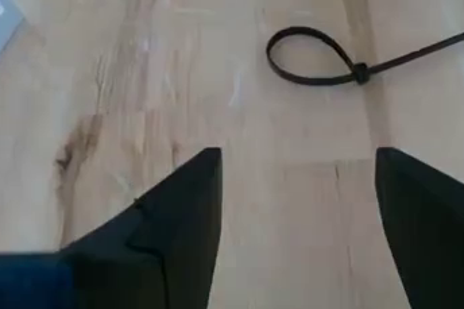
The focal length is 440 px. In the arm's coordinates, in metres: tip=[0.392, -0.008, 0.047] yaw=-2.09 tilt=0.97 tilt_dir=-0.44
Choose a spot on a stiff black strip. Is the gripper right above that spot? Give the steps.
Stiff black strip: at (363, 72)
Going straight down, the gripper lands at: (315, 240)
Gap right in the picture ≈ 0.025 m
Gap up in the picture ≈ 0.071 m
Picture right, in the arm's axes = (cos(yaw), sin(yaw)) = (cos(-2.09), sin(-2.09)) = (-0.496, -0.868)
Picture up, in the arm's axes = (-sin(yaw), cos(yaw)) = (0.868, -0.496)
Move = gap right · picture right + gap up · picture up = 0.025 · (-0.496, -0.868) + 0.071 · (0.868, -0.496) = (0.049, -0.057) m
New position = tip + move = (0.392, -0.008) + (0.049, -0.057) = (0.441, -0.065) m
Distance to move = √(0.049² + (-0.057)²) = 0.075 m
Lined up (within 0.02 m)? 0.075 ≥ 0.02, so no
